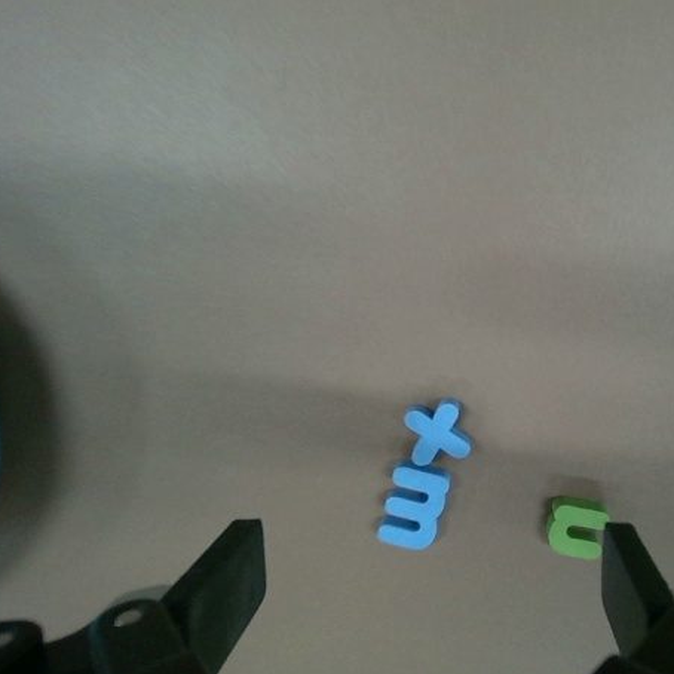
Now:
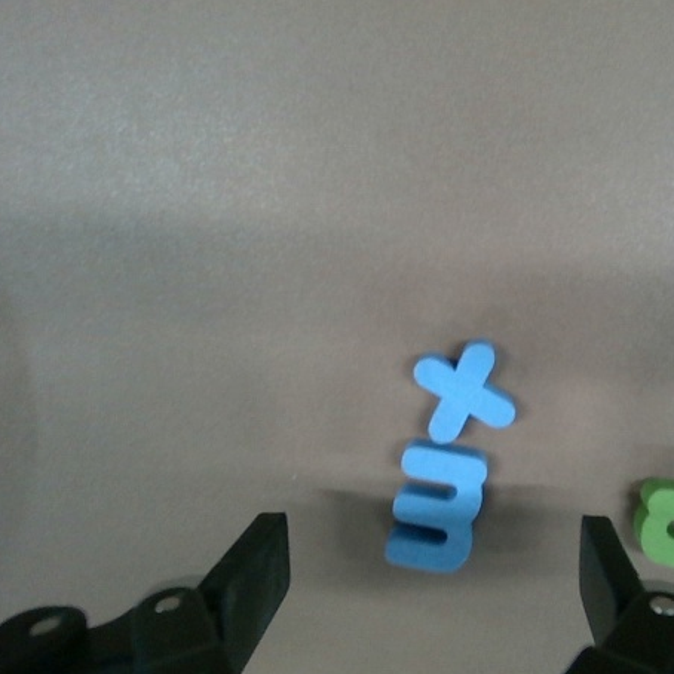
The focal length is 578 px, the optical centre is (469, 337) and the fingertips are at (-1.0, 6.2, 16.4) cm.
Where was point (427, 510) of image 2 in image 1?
[408, 508]
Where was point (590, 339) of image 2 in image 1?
[524, 403]
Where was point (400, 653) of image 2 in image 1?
[384, 600]
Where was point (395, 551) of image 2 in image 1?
[385, 533]
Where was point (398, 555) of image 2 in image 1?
[387, 536]
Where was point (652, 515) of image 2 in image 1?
[557, 521]
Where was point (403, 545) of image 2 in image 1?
[390, 530]
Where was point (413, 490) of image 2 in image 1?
[399, 495]
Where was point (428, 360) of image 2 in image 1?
[414, 411]
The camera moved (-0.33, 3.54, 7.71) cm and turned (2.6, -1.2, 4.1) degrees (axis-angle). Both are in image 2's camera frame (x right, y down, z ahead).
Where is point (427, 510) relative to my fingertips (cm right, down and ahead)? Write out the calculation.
Same point in image 1: (408, 508)
Lens distortion: small
Corrected for the turn = (408, 508) rotated by (-2.6, 1.2, -4.1) degrees = (433, 540)
Parallax in y = 540 - 510 = 30 px
Pixels from centre = 540 - 337 = 203 px
Depth = (focal length × move down - pixels from centre × move ahead) / parallax = (578 × 3.54 - 203 × 7.71) / 30 = (2046.12 - 1565.13) / 30 = 480.99 / 30 = 16.0 cm
Right of the camera = (x - centre x) × depth / focal length = (427 - 469) × 16.0 / 578 = -1.2 cm
Down from the camera = (y - centre y) × depth / focal length = (510 - 337) × 16.0 / 578 = 4.8 cm
From the fingertips = (right, down, depth) - fingertips = (-1.2, 4.8, 16.0) - (-1.0, 6.2, 16.4) = (-0.2, -1.4, -0.4) cm
Between the fingers? maybe
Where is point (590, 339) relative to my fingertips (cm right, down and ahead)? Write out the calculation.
Same point in image 1: (524, 403)
Lens distortion: small
Corrected for the turn = (524, 403) rotated by (-2.6, 1.2, -4.1) degrees = (542, 425)
Parallax in y = 425 - 339 = 86 px
Pixels from centre = 425 - 337 = 88 px
Depth = (focal length × move down - pixels from centre × move ahead) / parallax = (578 × 3.54 - 88 × 7.71) / 86 = (2046.12 - 678.48) / 86 = 1367.64 / 86 = 15.9 cm
Right of the camera = (x - centre x) × depth / focal length = (590 - 469) × 15.9 / 578 = 3.3 cm
Down from the camera = (y - centre y) × depth / focal length = (339 - 337) × 15.9 / 578 = 0.1 cm
From the fingertips = (right, down, depth) - fingertips = (3.3, 0.1, 15.9) - (-1.0, 6.2, 16.4) = (4.3, -6.1, -0.5) cm
Between the fingers? no
